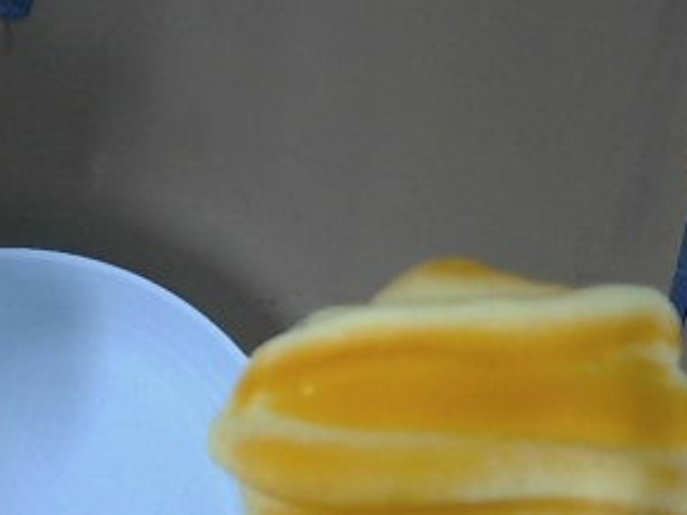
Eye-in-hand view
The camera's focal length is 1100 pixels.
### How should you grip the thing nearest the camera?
Gently, with light, even pressure.

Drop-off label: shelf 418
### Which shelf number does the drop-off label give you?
The drop-off label gives shelf 418.

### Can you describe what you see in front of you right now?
I see a soft-looking yellow-orange and cream striped object close to the camera at the lower right, a bit out of focus. To its left is part of a pale, round, plate-like item, and both are against a plain grey-brown surface. Small bits of blue show at the edges of the view.

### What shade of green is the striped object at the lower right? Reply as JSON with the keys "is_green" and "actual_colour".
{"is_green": false, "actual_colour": "yellow-orange and cream"}

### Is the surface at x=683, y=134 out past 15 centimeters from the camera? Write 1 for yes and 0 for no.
1

